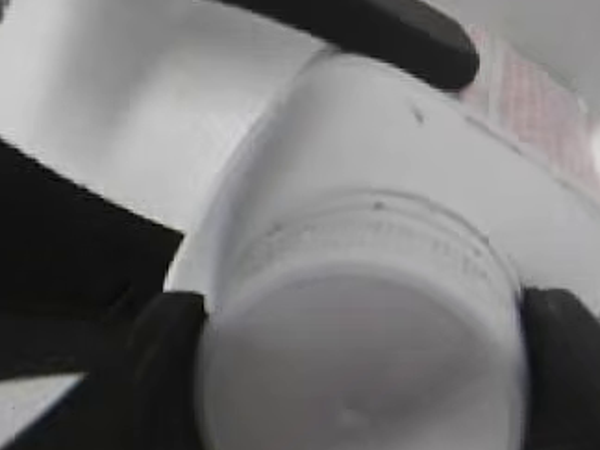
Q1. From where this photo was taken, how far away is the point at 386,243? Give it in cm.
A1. around 10.2 cm

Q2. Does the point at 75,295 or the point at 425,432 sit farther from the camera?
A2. the point at 75,295

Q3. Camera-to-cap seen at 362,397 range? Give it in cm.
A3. around 10.3 cm

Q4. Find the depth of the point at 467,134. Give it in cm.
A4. around 11.7 cm

